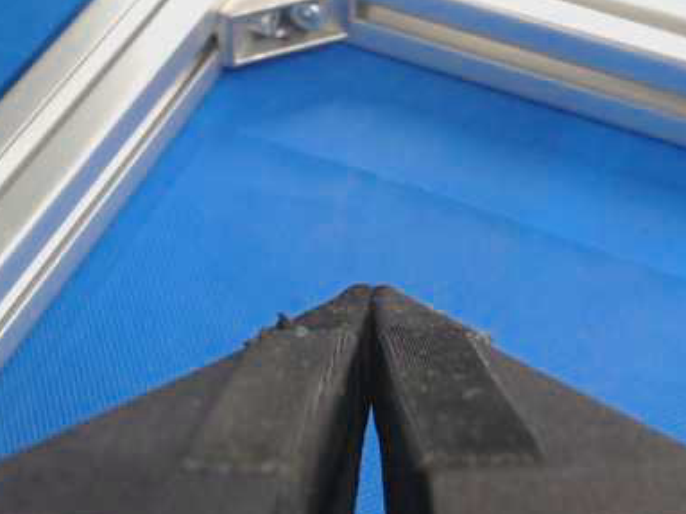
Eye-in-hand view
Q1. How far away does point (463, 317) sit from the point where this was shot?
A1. ~273 mm.

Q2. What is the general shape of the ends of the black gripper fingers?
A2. Tapered to a narrow tip

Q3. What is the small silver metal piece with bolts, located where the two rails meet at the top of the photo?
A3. A corner bracket

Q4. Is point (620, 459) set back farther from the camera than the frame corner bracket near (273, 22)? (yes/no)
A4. No.

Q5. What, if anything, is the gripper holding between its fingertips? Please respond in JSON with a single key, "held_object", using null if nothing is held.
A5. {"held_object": null}

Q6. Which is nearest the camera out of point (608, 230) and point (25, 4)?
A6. Point (608, 230).

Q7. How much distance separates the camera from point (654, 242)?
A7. ~292 mm.

